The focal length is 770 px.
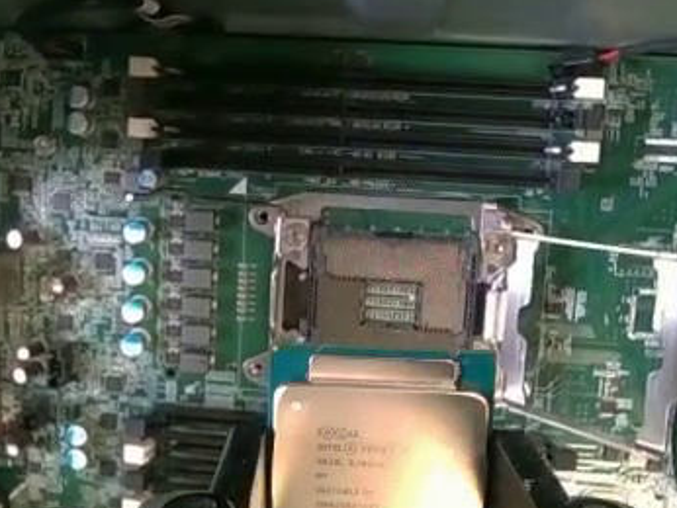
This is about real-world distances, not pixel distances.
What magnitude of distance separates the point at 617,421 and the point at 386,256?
10.3 centimetres

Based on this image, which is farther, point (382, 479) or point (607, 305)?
point (607, 305)

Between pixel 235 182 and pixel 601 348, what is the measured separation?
14.5 cm

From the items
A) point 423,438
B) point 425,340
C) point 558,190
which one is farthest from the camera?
point 425,340

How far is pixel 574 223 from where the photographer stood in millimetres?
274

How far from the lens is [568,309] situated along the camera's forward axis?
0.911 ft

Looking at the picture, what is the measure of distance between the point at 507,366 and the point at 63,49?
0.195m

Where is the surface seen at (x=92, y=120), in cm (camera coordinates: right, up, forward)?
(-9.0, 4.9, 28.0)

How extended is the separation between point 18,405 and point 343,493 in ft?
0.645

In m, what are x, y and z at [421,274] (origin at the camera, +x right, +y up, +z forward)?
(0.029, -0.007, 0.273)

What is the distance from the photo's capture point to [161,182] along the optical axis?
11.04 inches

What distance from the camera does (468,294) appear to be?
27.3 centimetres

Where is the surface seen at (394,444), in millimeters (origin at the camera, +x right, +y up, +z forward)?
(10, -35, 141)

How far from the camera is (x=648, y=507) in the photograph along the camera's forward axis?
11.20 inches

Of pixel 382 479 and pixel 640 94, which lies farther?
pixel 640 94

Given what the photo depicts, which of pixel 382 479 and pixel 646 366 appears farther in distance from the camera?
pixel 646 366

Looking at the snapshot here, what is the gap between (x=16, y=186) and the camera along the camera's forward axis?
0.285 m

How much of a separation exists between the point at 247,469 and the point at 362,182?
163 millimetres

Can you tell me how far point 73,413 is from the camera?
11.60 inches

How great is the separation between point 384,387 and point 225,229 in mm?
152

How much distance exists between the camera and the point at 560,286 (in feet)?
0.908

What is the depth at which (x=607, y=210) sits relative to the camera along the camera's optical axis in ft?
0.893

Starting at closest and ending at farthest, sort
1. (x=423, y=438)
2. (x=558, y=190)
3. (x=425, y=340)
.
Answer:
(x=423, y=438), (x=558, y=190), (x=425, y=340)
